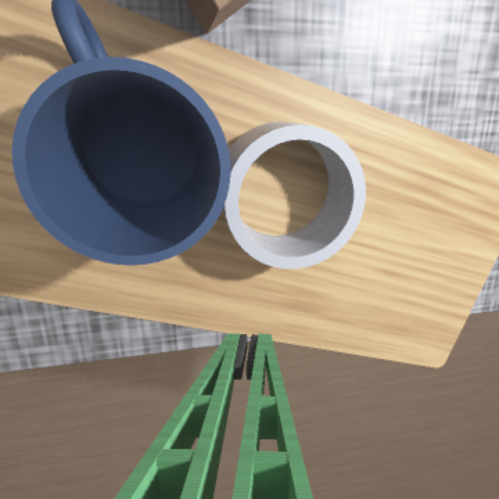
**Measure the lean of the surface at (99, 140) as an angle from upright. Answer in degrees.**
90°

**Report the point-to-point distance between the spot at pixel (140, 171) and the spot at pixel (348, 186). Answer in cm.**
14 cm

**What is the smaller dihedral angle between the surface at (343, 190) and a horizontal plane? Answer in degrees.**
90°

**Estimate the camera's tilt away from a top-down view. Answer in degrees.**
22°

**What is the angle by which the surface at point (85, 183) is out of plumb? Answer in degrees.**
7°

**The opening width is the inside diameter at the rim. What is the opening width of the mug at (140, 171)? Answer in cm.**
8 cm

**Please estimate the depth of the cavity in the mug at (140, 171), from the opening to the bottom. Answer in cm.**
9 cm

